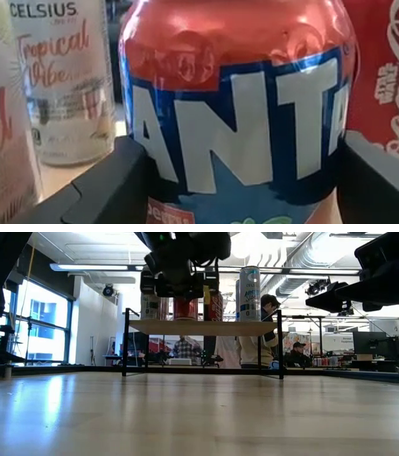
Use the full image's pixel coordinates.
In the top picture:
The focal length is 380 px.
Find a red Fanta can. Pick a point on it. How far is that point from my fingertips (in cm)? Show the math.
Where the fingertips would meet: pixel (232, 155), depth ≈ 11.0 cm
Red Fanta can: pixel (236, 123), depth ≈ 8.3 cm
Ahead = object depth - fingertip depth = 8.3 - 11.0 = -2.7 cm
Right of the fingertips ≈ -0.2 cm
Down from the fingertips ≈ -1.2 cm
Total distance = √(ahead² + right² + down²) = √((-2.7)² + (-0.2)² + (-1.2)²) = 3.0 cm
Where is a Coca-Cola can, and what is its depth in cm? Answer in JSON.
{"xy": [393, 51], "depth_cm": 18.3}
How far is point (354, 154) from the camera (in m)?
0.090
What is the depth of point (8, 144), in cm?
11.1
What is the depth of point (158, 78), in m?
0.085
